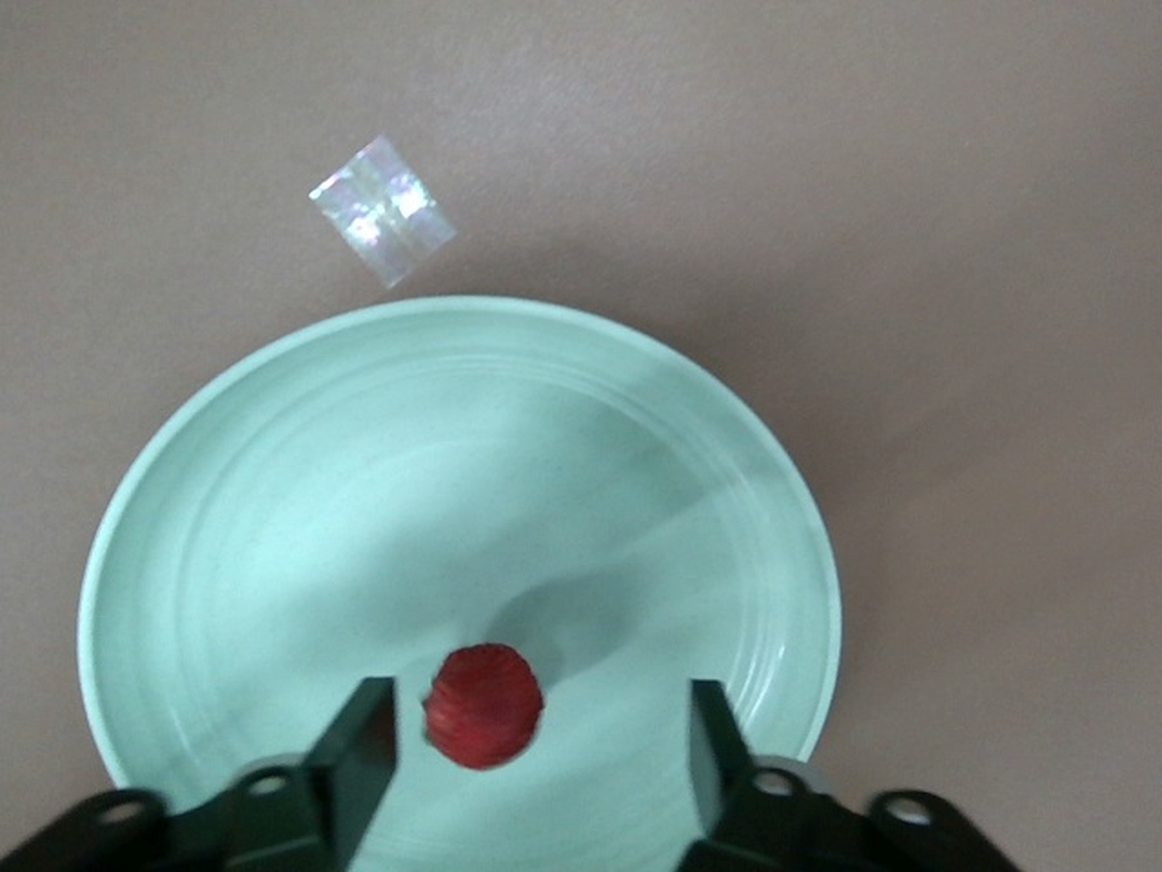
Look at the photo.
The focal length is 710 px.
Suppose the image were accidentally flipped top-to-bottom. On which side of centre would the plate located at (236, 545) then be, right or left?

left

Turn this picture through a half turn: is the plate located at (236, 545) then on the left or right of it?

right

